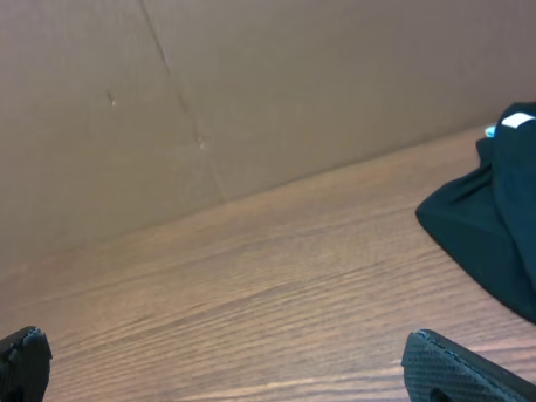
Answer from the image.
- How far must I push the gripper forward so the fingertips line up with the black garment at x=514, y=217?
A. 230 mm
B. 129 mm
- A
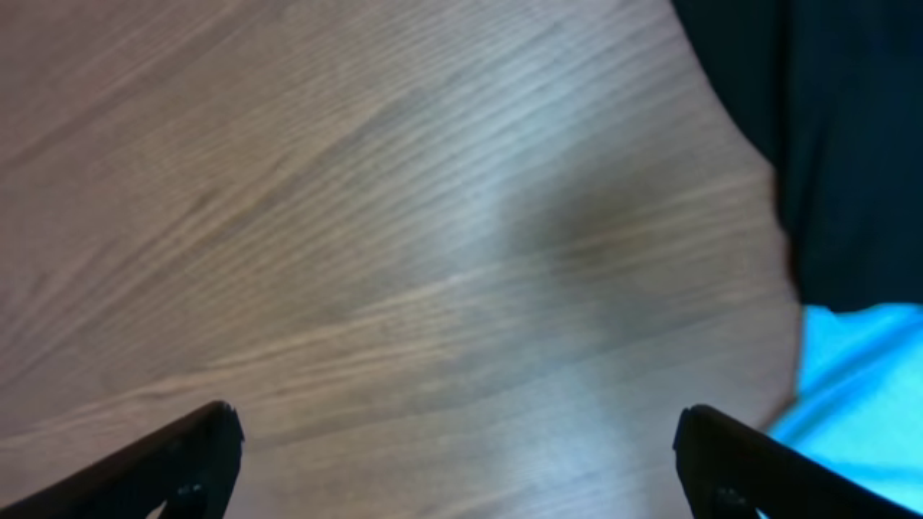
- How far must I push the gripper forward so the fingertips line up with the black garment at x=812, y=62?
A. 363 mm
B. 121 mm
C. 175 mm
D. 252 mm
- C
